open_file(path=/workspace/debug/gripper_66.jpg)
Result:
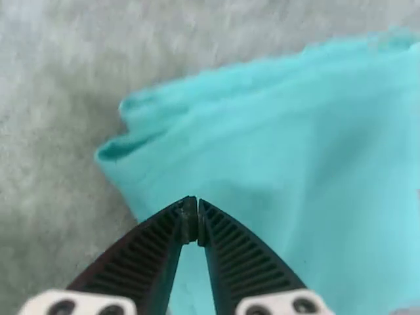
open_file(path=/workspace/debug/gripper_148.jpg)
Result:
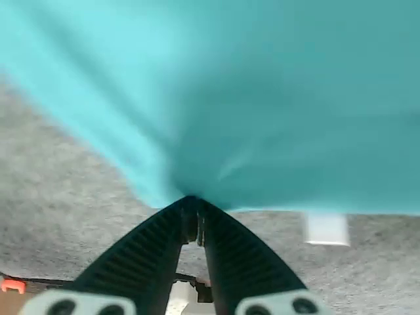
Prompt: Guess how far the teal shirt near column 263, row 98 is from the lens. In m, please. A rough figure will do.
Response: 0.11

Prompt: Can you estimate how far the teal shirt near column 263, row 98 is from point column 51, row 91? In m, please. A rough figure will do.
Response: 0.08

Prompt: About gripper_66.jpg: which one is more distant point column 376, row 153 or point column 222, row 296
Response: point column 376, row 153

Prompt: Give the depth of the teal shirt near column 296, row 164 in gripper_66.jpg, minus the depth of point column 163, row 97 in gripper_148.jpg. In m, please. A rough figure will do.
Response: 0.06

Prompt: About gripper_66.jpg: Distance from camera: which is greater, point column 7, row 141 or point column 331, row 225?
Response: point column 331, row 225

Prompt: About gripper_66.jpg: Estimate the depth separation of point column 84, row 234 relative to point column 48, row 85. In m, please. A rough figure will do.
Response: 0.02

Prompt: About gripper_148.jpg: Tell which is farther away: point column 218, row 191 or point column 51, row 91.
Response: point column 218, row 191

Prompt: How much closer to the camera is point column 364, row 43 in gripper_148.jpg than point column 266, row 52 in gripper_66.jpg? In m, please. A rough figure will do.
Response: 0.06

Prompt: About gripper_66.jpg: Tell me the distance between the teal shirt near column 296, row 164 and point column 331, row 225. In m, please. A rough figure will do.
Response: 0.05

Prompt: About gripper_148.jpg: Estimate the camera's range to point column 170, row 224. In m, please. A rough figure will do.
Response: 0.11

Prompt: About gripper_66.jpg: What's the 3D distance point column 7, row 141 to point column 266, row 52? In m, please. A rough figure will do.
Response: 0.14

